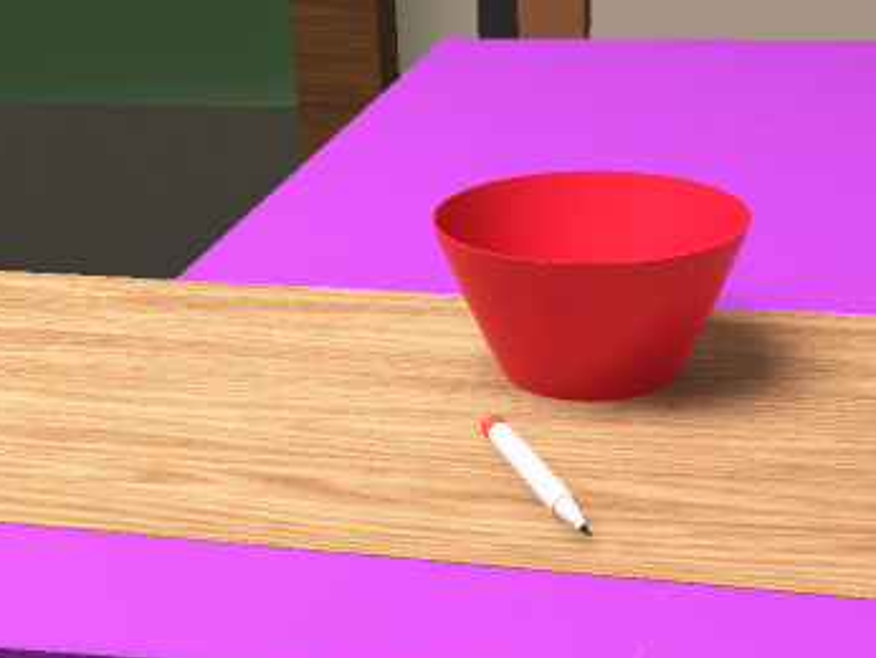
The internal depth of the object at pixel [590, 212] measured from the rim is 6.3 centimeters.
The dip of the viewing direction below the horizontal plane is 21°.
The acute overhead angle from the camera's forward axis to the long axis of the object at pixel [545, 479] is 18°.
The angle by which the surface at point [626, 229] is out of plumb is 21°.
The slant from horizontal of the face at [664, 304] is 69°.
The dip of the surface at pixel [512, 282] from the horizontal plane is 71°.
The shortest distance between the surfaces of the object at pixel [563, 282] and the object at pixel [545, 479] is 3.1 centimeters.
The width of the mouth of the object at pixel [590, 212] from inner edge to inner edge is 12.4 centimeters.
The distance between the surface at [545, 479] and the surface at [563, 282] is 7.7 centimeters.
